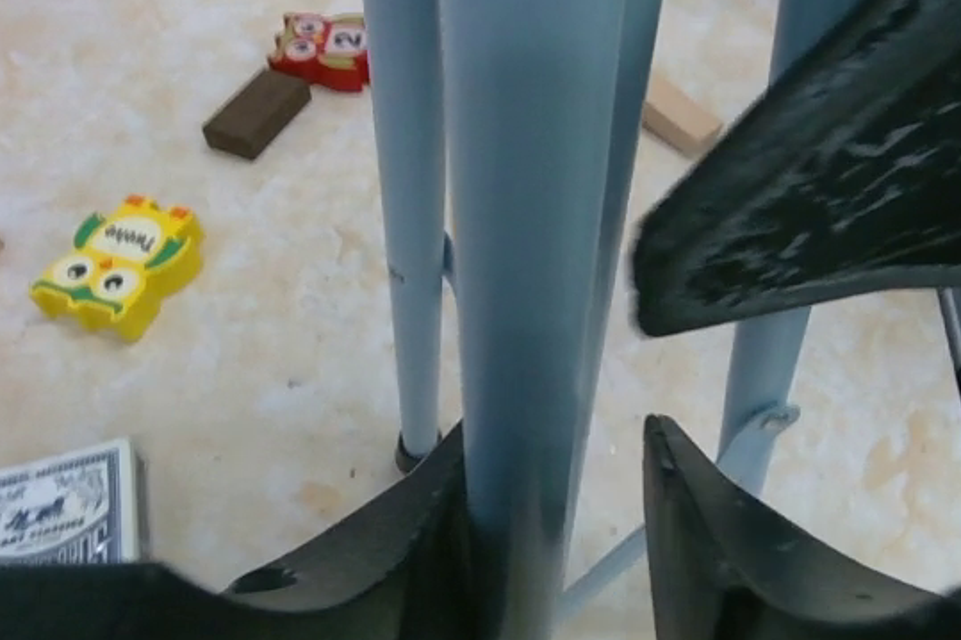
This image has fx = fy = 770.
(1) narrower than 100 mm, the yellow owl block seen at column 118, row 264? Reply YES or NO.
Solution: YES.
(2) How far are the card deck seen at column 41, row 505 and the yellow owl block seen at column 118, row 264 from each other? (in mm) A rough figure will do. Number only.
Solution: 118
(3) Report the depth value at the yellow owl block seen at column 118, row 264. (in mm) A rough figure will do. Number only.
Solution: 350
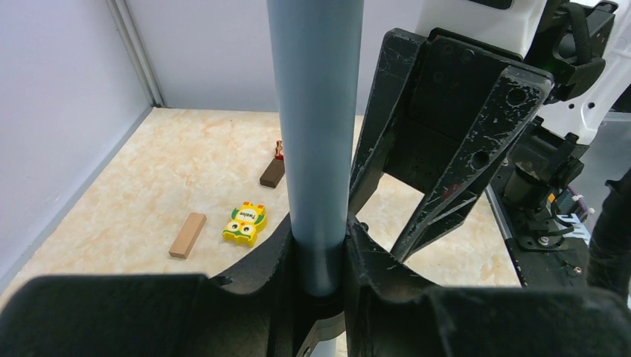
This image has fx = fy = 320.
(4) narrower than 23 mm, the yellow toy block seen at column 245, row 222? Reply YES or NO.
Solution: NO.
(5) How far are the yellow toy block seen at column 245, row 222 and the wooden block seen at column 187, row 235 from each other? (in mm) A rough figure will do. Number only.
Solution: 88
(6) Report the depth value at the yellow toy block seen at column 245, row 222. (in mm) A rough figure will do. Number only.
Solution: 491
